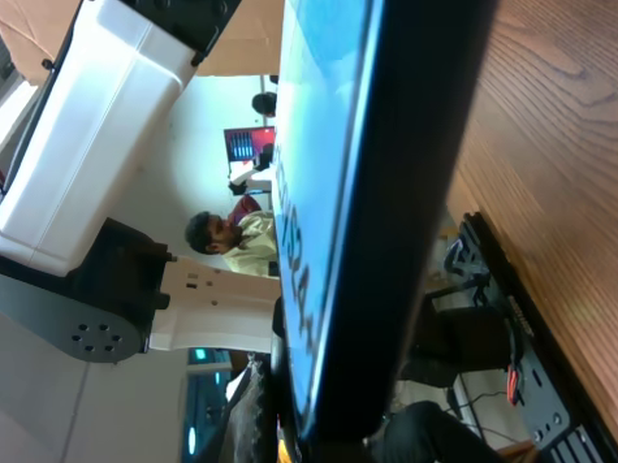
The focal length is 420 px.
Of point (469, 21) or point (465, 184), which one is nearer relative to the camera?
point (469, 21)

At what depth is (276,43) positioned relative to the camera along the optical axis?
744 millimetres

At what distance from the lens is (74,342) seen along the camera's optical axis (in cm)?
28.7

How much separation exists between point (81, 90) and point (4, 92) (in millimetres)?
3465

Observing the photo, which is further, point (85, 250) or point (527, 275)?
point (527, 275)

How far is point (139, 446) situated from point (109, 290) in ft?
13.204

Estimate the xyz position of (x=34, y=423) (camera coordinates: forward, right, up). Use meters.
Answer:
(3.160, -2.105, -1.473)

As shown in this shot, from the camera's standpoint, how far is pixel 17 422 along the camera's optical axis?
9.816ft

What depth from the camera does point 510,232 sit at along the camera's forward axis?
0.453 m

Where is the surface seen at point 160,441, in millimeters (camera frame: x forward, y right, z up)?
(3693, -1314, -1863)

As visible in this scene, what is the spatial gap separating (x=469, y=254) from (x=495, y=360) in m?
0.139

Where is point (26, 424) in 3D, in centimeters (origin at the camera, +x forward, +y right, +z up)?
(307.9, -211.0, -144.5)

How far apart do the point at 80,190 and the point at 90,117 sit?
4.5 centimetres

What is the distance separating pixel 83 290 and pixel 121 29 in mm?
170

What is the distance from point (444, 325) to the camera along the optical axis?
392mm

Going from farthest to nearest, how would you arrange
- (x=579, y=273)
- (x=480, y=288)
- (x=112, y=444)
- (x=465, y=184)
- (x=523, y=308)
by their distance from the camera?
(x=112, y=444)
(x=465, y=184)
(x=480, y=288)
(x=523, y=308)
(x=579, y=273)

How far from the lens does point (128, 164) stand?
0.230 metres

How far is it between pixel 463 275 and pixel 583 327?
0.156 metres

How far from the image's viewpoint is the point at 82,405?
11.882 ft

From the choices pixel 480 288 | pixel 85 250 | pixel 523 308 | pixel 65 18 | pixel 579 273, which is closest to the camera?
pixel 85 250

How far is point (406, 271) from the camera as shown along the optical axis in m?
0.038

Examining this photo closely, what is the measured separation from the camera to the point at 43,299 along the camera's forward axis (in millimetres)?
263
